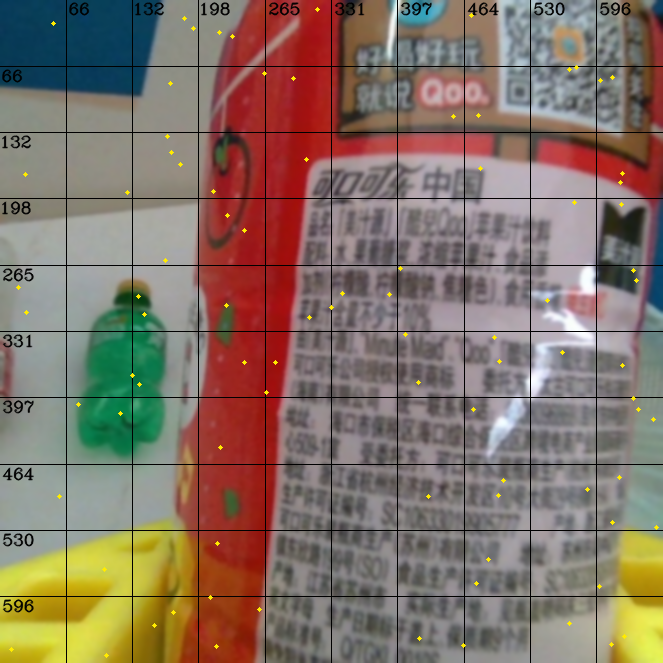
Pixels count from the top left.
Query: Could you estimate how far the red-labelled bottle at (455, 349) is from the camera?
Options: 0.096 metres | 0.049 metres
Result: 0.049 metres
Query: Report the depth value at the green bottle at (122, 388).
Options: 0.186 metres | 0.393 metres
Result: 0.393 metres
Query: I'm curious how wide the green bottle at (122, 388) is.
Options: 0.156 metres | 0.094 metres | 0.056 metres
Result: 0.056 metres
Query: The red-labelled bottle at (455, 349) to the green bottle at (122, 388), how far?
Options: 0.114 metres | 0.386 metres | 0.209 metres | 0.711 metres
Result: 0.386 metres
